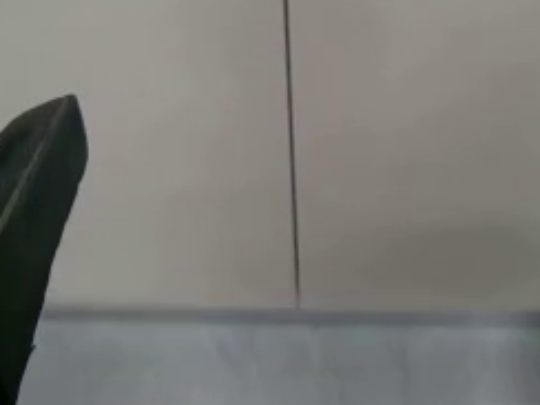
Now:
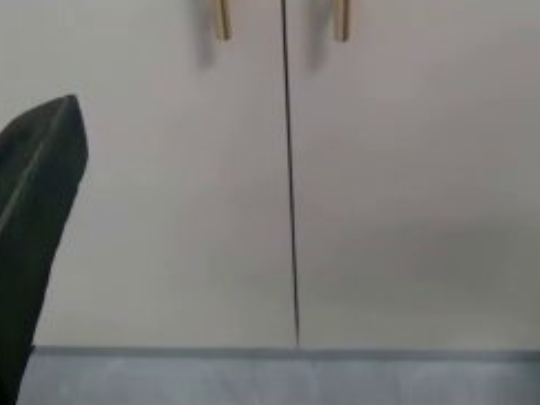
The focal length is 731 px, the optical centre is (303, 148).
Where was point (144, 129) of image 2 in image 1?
[129, 53]
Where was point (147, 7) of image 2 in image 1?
out of view
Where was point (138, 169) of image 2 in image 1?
[122, 100]
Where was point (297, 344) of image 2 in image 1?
[297, 303]
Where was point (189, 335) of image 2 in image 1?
[181, 293]
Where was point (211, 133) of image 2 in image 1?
[202, 58]
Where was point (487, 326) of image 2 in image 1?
[501, 284]
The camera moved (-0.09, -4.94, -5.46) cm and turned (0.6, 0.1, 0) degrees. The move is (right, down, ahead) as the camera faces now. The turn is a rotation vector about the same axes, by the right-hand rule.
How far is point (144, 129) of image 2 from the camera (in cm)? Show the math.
In image 1: (129, 53)
Lens distortion: small
With the camera's turn undone = (129, 53) rotated by (-0.6, -0.1, 0) degrees = (128, 61)
Parallax in y = 61 - 129 = -68 px
Pixels from centre = 61 - 148 = -87 px
Depth = (focal length * move down - pixels from centre * move ahead) / parallax = (731 * (-4.94) - (-87) * (-5.46)) / (-68) = (-3611.14 - 475.02) / (-68) = -4086.16 / (-68) = 60.1 cm
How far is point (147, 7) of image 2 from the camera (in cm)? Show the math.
In image 1: out of view, so can't triangulate
Depth: about 51.3 cm
